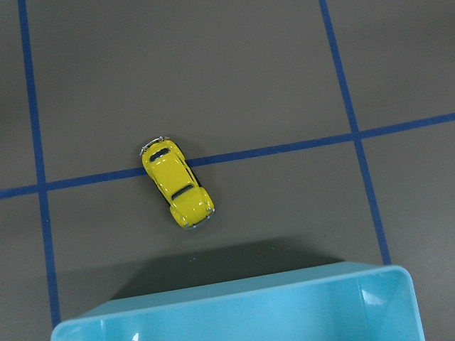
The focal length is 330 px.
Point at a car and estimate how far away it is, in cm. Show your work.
Position in the image: (192, 206)
Endpoints: (151, 140), (200, 222)
Size in pixels = √((200 - 151)² + (222 - 140)²) = 96 px
Real size ≈ 11.8 cm
Depth = focal length × real size / size in pixels = 330 × 11.8 / 96 = 40.6 cm
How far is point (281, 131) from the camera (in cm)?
41.8
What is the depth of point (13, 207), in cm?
39.6
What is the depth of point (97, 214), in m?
0.397
